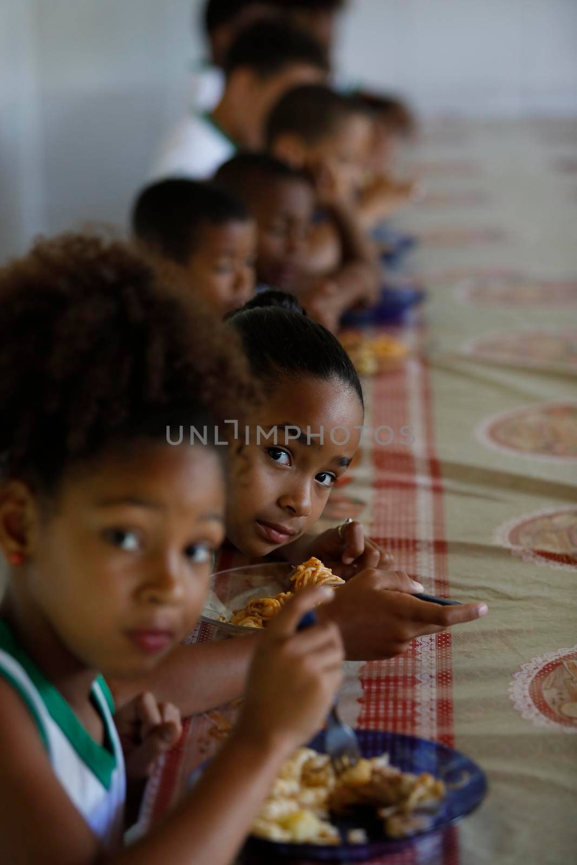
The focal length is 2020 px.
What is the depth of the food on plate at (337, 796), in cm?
120.1
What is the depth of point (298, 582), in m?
1.409
